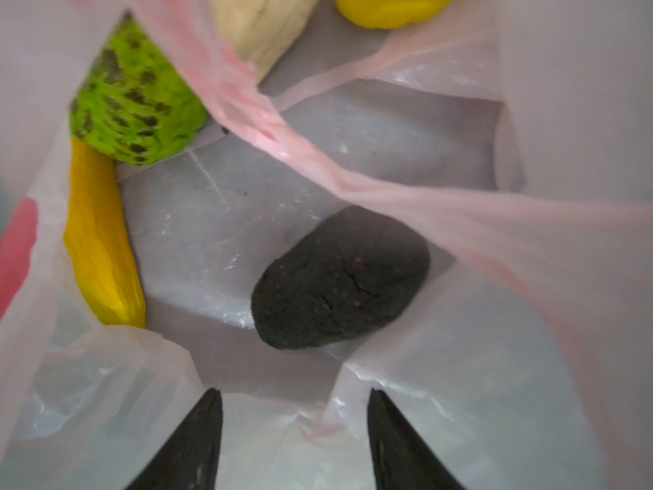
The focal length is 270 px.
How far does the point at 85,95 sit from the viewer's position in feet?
0.344

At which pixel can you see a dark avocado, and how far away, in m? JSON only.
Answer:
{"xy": [340, 280], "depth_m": 0.113}

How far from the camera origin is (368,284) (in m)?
0.112

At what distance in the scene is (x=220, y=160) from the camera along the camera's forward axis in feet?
0.523

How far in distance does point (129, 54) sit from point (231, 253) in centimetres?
9.9

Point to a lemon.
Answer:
[387, 12]

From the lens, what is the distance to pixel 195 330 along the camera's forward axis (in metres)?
0.163

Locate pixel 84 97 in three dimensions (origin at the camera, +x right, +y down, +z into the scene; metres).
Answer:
(-0.102, -0.059, 0.105)

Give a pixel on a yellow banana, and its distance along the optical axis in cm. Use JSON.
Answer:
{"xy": [103, 246], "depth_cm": 14.1}

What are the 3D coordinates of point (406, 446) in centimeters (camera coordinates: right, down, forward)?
(1.9, 4.6, 7.0)

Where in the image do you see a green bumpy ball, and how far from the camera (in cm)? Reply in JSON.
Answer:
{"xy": [134, 97], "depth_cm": 10.3}

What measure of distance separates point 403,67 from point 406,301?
4.57 inches

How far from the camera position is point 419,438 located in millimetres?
71

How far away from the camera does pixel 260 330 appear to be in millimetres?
127

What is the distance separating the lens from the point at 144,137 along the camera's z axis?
0.114m

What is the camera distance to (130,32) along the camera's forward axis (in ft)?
0.317

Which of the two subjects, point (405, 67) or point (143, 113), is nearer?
point (143, 113)

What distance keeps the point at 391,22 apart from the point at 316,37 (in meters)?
0.041

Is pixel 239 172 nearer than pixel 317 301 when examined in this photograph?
No

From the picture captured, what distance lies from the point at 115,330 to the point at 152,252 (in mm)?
47

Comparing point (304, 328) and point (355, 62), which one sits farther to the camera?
point (355, 62)
